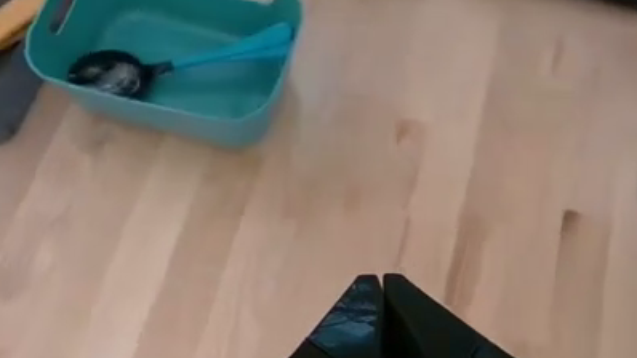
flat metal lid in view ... no
light-blue-handled spoon in view ... yes
depth at the dark spoon bowl (m) ... 0.472
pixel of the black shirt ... no black shirt visible
